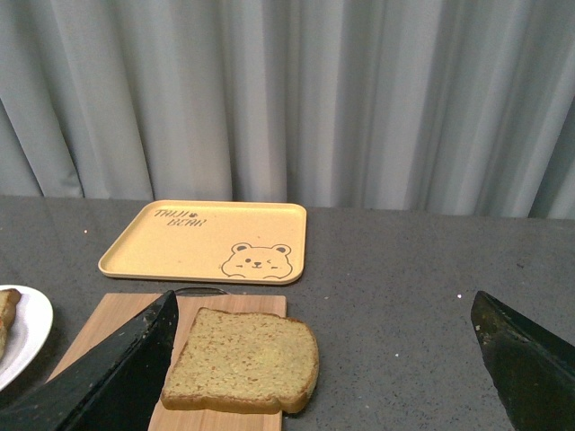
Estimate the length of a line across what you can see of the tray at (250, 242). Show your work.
Actual span ≈ 31.5 cm
Edge pixels: (119, 237), (304, 245)
Apparent span = √((304 − 119)² + (245 − 237)²) = 185 px
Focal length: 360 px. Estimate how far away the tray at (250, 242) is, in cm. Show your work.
Depth = focal length × actual span / apparent span = 360 × 31.5 / 185 = 61.3 cm
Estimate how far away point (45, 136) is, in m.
0.68
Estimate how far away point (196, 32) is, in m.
0.56
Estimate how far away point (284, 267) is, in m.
0.54
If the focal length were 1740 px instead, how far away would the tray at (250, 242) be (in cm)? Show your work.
Depth = focal length × actual span / apparent span = 1740 × 31.5 / 185 = 296.3 cm
